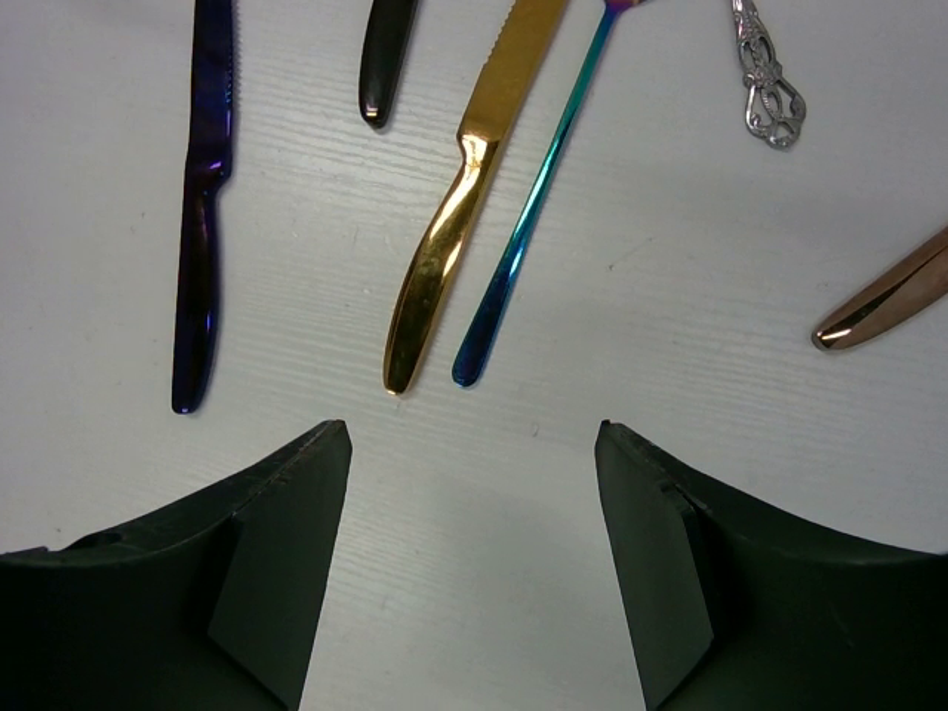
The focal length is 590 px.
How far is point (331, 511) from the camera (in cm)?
13.4
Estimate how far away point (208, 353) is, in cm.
24.3
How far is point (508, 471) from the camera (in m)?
0.223
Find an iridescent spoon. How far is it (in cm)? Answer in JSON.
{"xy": [476, 348], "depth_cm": 22.5}
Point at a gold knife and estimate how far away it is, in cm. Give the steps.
Location: (913, 285)
Edge pixels: (877, 280), (906, 319)
Size in the image = sqrt((906 - 877)**2 + (319 - 280)**2) = 49 px
Physical size ~ 1.6 cm
Distance from the camera = focal length * physical size / size in the image = 590 * 1.6 / 49 = 19.3 cm
